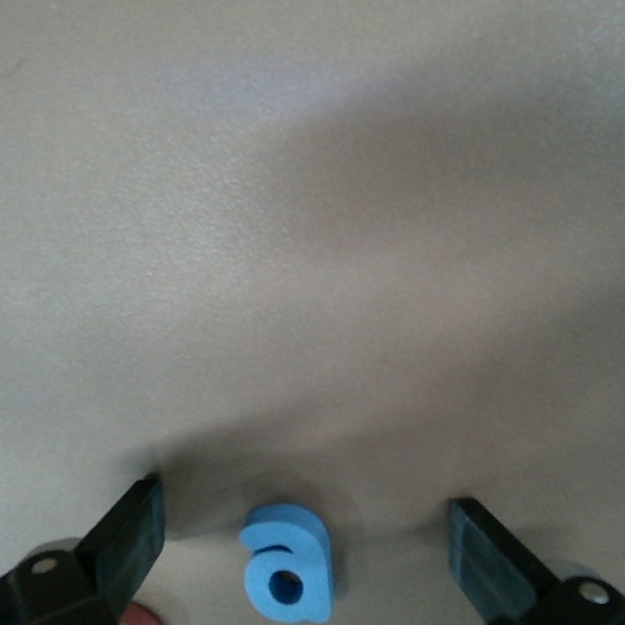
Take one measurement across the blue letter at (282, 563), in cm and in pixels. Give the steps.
Real size ~ 2.4 cm
Opposite edges: (247, 566), (331, 561)
Size in the image = sqrt((331 - 247)**2 + (566 - 561)**2) = 84 px
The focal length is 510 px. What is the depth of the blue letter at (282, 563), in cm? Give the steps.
Depth = focal length * real size / size in the image = 510 * 2.4 / 84 = 14.6 cm
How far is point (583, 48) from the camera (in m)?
0.105
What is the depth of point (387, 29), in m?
0.109
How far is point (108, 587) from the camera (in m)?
0.117
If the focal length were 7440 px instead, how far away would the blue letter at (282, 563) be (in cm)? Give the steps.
Depth = focal length * real size / size in the image = 7440 * 2.4 / 84 = 212.6 cm
